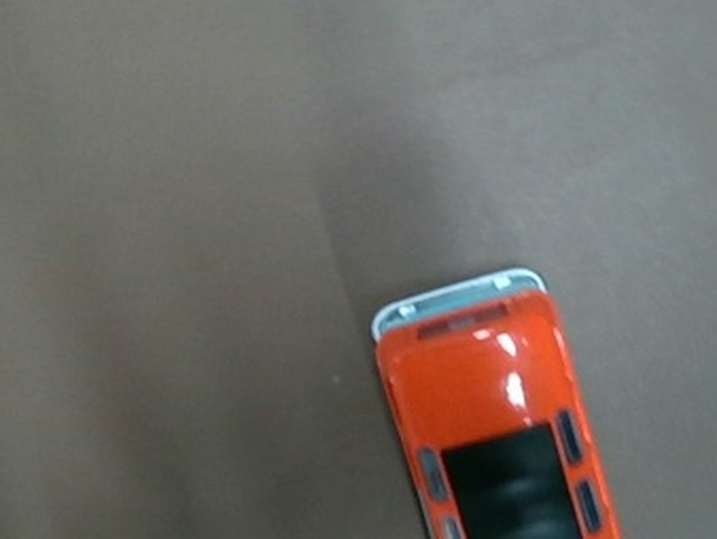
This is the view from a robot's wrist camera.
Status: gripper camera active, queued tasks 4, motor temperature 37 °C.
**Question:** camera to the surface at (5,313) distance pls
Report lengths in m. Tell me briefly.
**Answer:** Looks like 0.256m.

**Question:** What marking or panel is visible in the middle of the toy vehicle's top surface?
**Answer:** A black rectangular panel.

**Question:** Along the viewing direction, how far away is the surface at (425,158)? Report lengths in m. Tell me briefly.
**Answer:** Roughly 0.243m.

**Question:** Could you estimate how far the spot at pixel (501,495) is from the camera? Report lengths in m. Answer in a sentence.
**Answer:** The depth is 0.231m.

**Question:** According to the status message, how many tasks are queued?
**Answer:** There are 4 tasks queued.

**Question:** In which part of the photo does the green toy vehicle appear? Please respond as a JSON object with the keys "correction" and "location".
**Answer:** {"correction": "The toy vehicle is orange-red, not green.", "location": "lower right"}

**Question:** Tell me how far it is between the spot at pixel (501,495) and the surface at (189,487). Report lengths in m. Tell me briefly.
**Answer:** roughly 0.096m

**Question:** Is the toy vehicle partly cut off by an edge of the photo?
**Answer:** Yes, it is.

